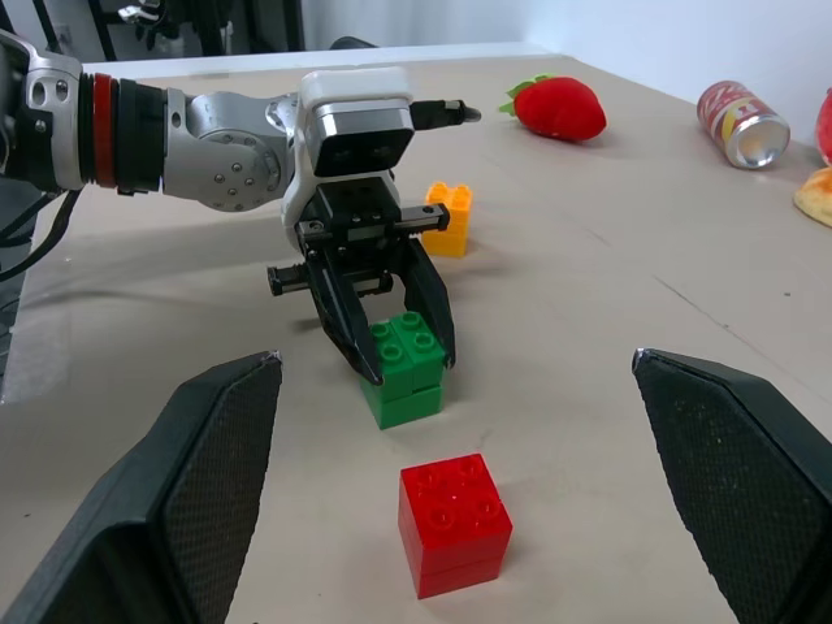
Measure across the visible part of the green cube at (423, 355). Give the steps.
Actual span: about 3.6 cm
Edges: (409, 312), (433, 385)
Span in the image = sqrt((433 - 409)^2 + (385 - 312)^2) = 77 px
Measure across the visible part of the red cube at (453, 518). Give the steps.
Actual span: about 4.4 cm
Edges: (438, 462), (471, 584)
Span in the image = sqrt((471 - 438)^2 + (584 - 462)^2) = 126 px
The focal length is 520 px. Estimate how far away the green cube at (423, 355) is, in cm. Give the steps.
Distance = focal length * actual span / span in the image = 520 * 3.6 / 77 = 24.3 cm
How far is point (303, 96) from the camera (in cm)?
22.5
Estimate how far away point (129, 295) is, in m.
0.308
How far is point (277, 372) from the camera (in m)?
0.096
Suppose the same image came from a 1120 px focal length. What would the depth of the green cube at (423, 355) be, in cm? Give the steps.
Distance = focal length * actual span / span in the image = 1120 * 3.6 / 77 = 52.4 cm
